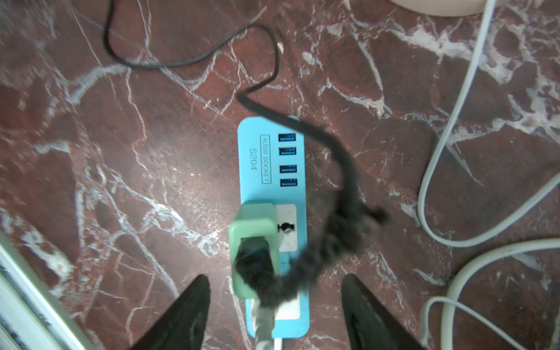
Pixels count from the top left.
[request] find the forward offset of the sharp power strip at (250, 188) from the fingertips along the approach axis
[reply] 64 millimetres
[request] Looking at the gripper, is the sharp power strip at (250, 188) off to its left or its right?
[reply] left
